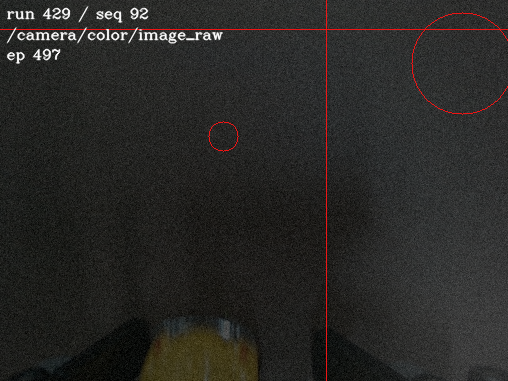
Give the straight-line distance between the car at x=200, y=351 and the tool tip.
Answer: approximately 5.8 cm
